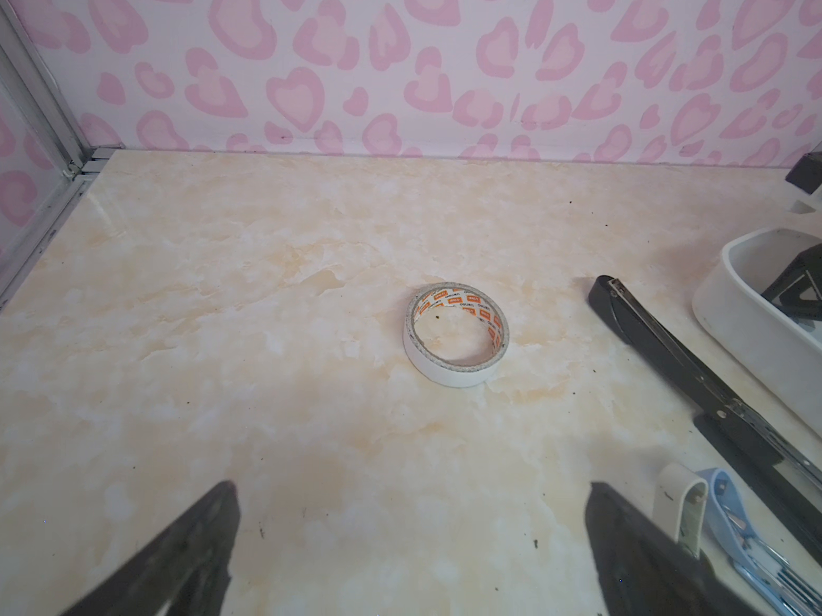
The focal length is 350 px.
[INFO] the tape seen at column 441, row 370 z-depth (cm): 28
[INFO] lateral correction for the tape seen at column 441, row 370: right
